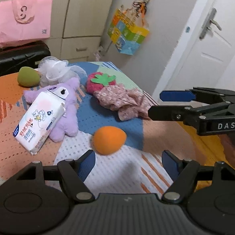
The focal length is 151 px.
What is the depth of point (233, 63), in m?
1.168
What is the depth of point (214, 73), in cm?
116.2
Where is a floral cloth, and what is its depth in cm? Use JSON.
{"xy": [125, 102], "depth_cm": 22.8}
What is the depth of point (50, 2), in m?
0.551
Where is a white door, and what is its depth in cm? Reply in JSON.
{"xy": [209, 44], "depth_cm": 80.3}
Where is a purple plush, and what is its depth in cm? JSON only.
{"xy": [69, 102], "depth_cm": 22.2}
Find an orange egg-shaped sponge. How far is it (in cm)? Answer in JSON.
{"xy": [109, 139], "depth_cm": 20.0}
